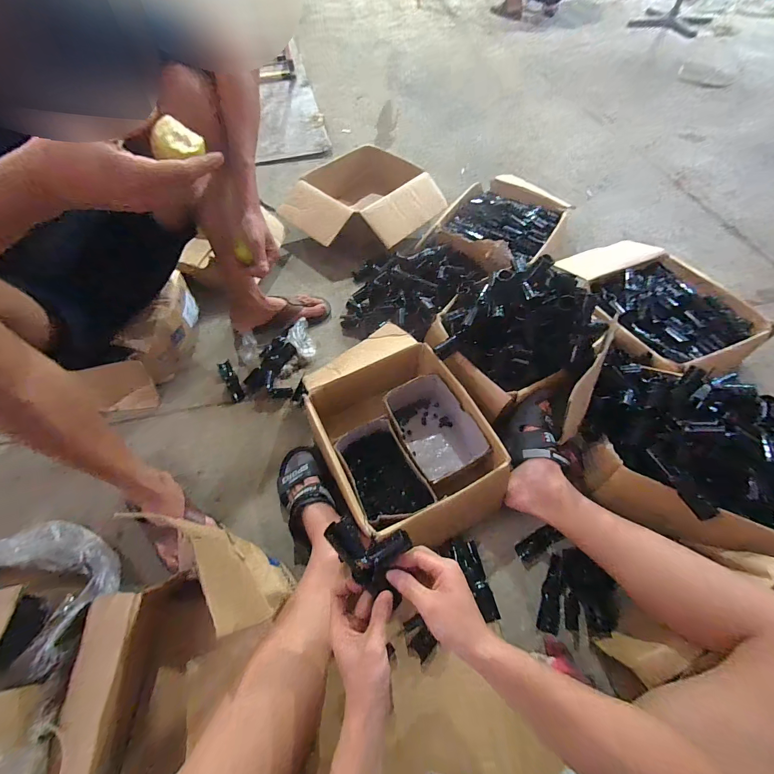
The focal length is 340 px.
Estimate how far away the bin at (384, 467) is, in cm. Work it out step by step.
Edges: (360, 426), (406, 517)
Physical span ~ 20.2 cm
Span in the image = sqrt((406 - 360)**2 + (517 - 426)**2) = 102 px
Distance from the camera = focal length * physical span / span in the image = 340 * 20.2 / 102 = 67.3 cm
